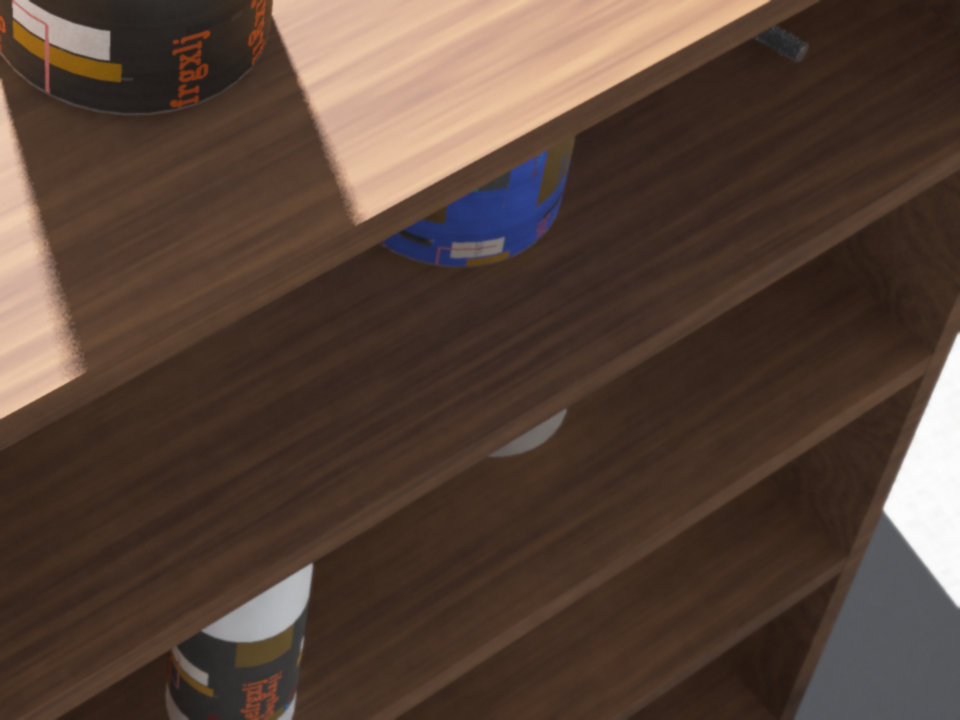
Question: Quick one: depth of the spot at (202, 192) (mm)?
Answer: 687

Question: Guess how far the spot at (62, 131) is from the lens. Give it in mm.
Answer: 694

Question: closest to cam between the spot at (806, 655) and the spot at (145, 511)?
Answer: spot at (145, 511)

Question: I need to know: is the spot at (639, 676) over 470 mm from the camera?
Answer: yes

